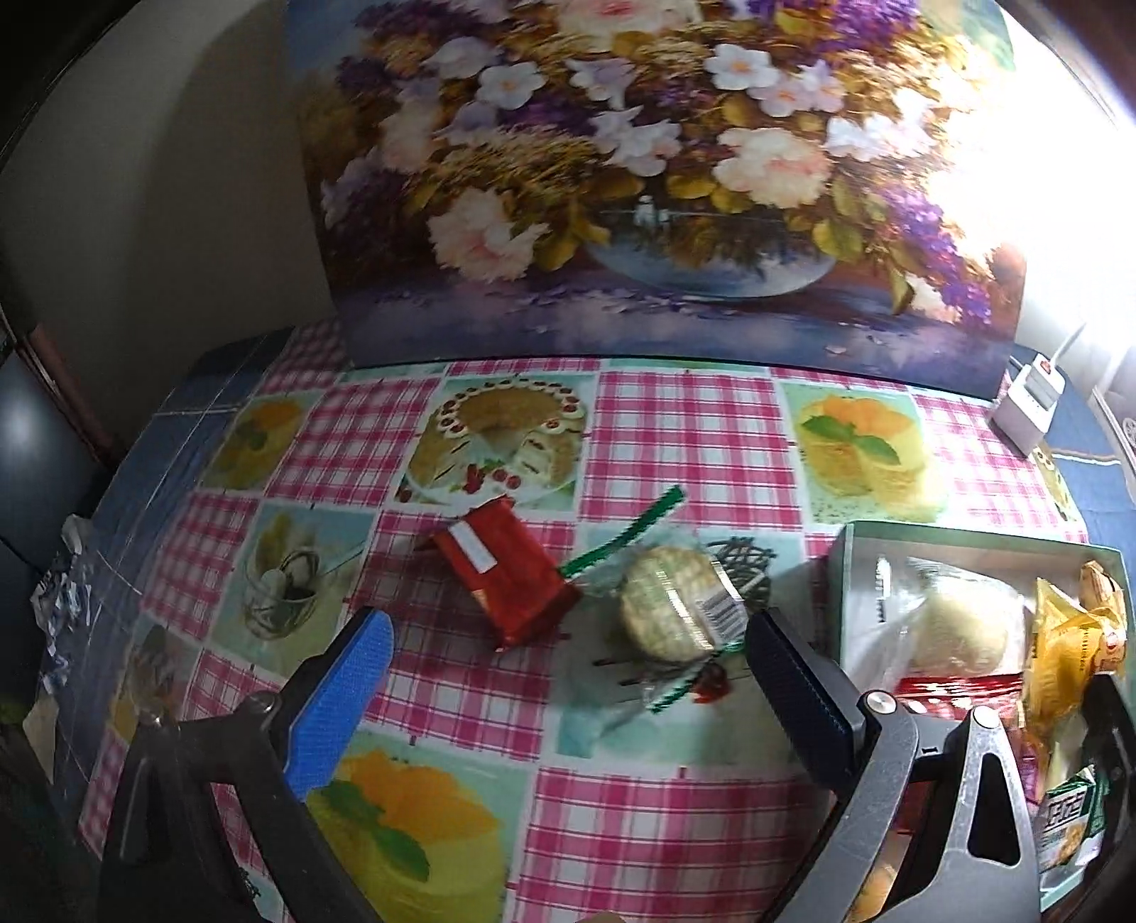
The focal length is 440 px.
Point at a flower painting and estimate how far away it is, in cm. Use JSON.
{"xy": [526, 177], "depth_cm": 23.8}
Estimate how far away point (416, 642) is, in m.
0.207
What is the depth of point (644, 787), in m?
0.153
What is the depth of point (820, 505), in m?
0.219
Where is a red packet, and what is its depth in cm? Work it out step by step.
Position in the image: (495, 556)
Edges: (470, 511), (547, 630)
Span in the image = √((547 − 470)² + (630 − 511)²) = 142 px
Physical span ≈ 7.0 cm
Depth = focal length × physical span ÷ span in the image = 440 × 7.0 ÷ 142 = 21.7 cm
